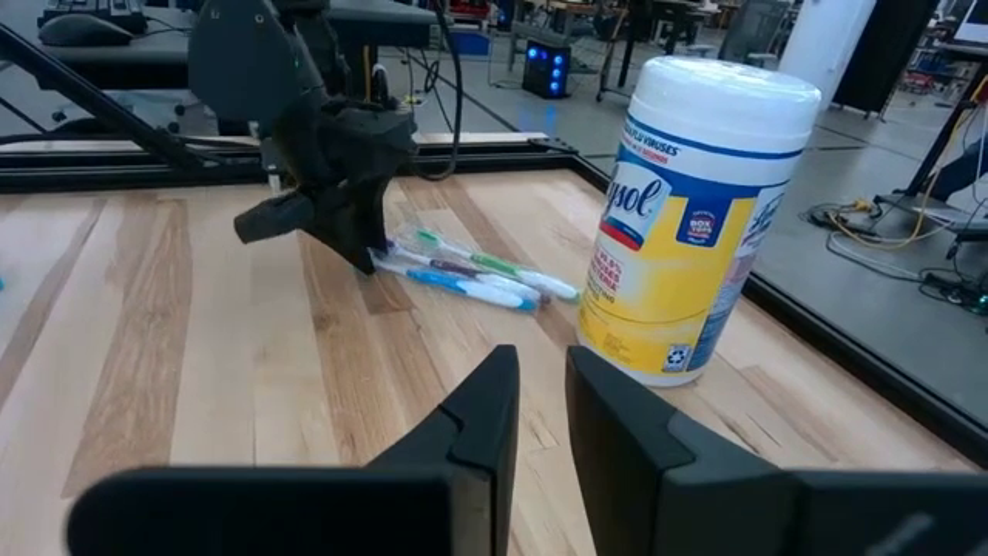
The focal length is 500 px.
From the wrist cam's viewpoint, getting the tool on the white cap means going up.
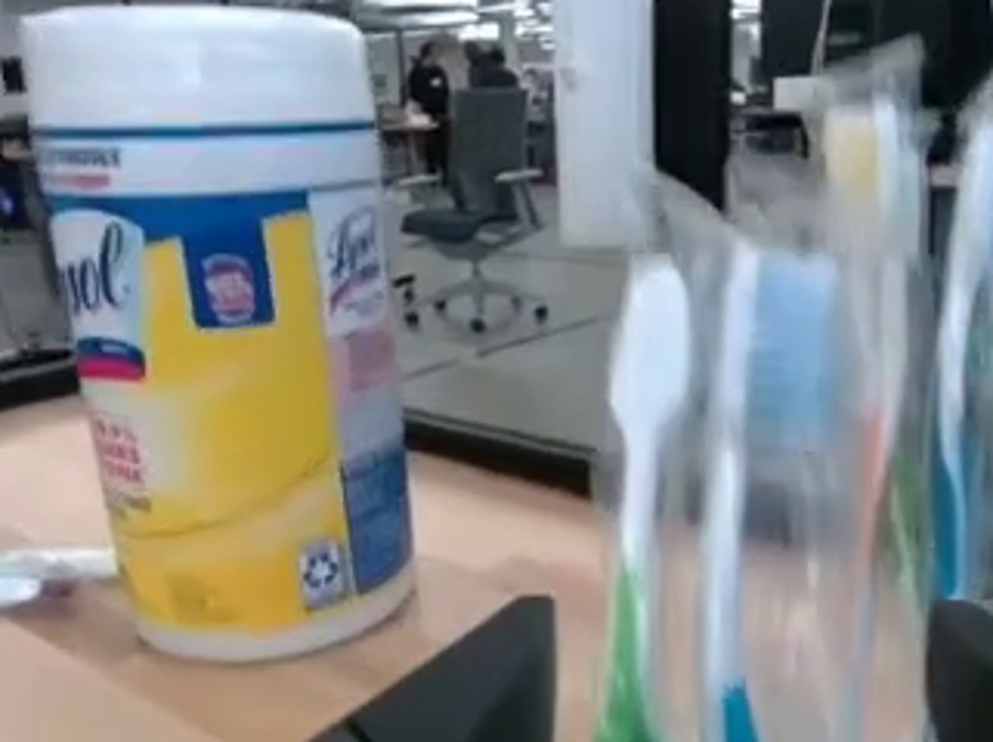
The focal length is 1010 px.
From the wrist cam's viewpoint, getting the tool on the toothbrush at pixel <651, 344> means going up.
